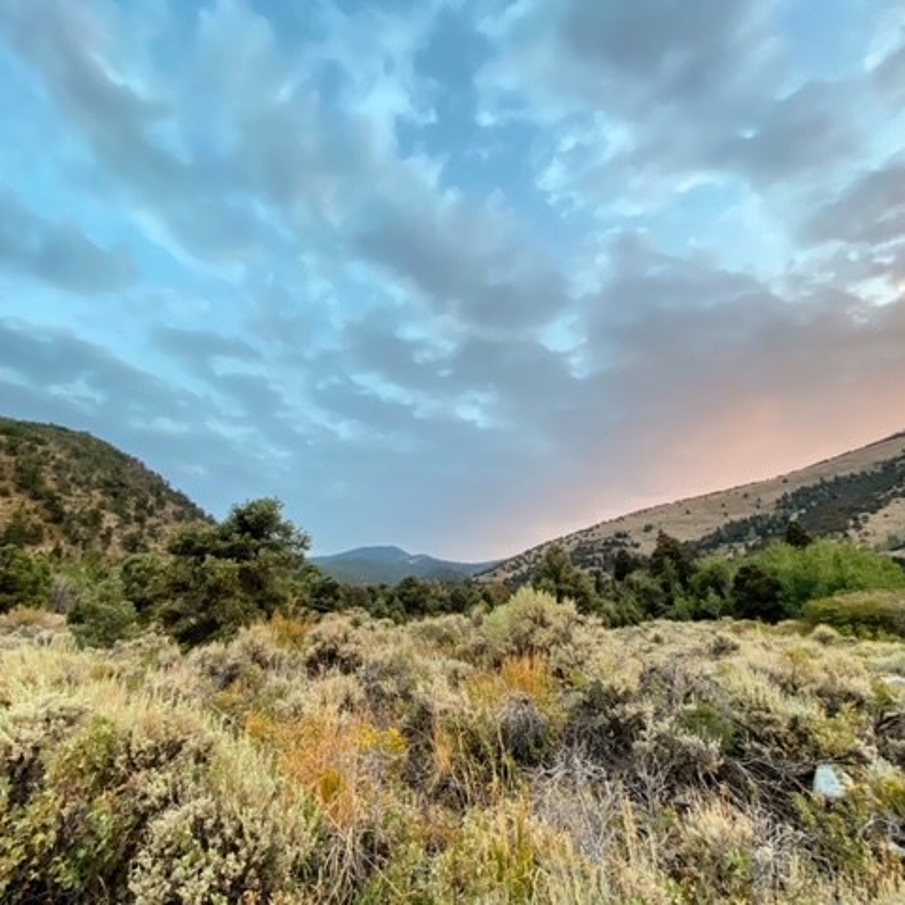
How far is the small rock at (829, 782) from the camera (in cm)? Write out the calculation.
Edge pixels: (811, 783), (852, 783)
Physical size ≈ 30.5 cm
Size in pixels = 852 − 811 = 41 px
Focal length ≈ 580 px
Distance = focal length × physical size ÷ size in pixels = 580 × 30.5 ÷ 41 = 431.5 cm
